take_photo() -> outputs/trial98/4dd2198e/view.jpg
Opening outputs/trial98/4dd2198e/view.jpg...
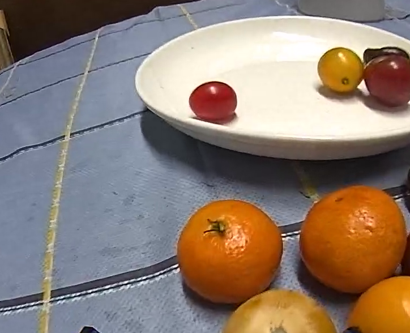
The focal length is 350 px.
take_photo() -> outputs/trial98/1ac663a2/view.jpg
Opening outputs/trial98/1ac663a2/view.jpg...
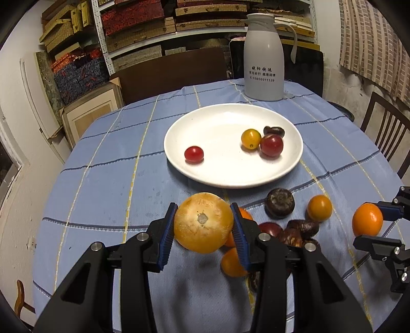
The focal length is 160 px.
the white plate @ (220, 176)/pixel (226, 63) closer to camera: the white plate @ (220, 176)
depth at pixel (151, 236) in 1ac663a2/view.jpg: 8.1 cm
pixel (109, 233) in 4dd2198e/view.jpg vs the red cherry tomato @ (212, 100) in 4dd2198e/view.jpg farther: the red cherry tomato @ (212, 100) in 4dd2198e/view.jpg
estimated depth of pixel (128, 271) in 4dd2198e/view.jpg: 16.7 cm
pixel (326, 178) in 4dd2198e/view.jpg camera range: 19.6 cm
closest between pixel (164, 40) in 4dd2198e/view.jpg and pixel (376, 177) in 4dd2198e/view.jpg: pixel (376, 177) in 4dd2198e/view.jpg
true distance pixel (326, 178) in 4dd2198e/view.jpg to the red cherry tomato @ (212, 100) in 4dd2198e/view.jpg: 8.9 cm
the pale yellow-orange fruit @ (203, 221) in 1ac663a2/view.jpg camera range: 9.2 cm
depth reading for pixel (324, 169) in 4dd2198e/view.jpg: 20.1 cm
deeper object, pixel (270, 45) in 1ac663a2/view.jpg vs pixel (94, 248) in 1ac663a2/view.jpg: pixel (270, 45) in 1ac663a2/view.jpg
